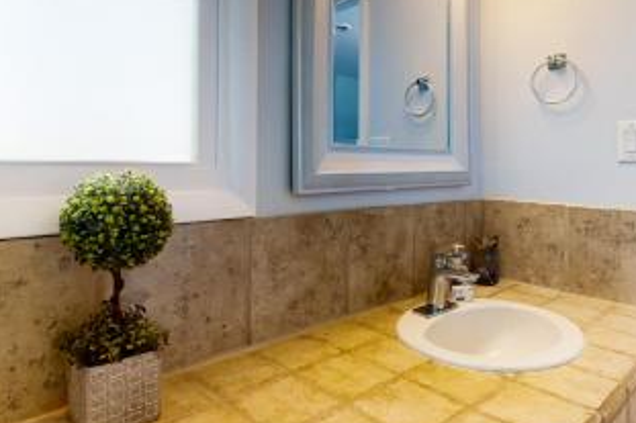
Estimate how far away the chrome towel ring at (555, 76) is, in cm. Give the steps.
Opposite edges: (555, 52), (555, 106)
Real size: about 15.7 cm
Size in pixels = 106 - 52 = 54 px
Focal length: about 440 px
Distance = focal length * real size / size in pixels = 440 * 15.7 / 54 = 127.9 cm
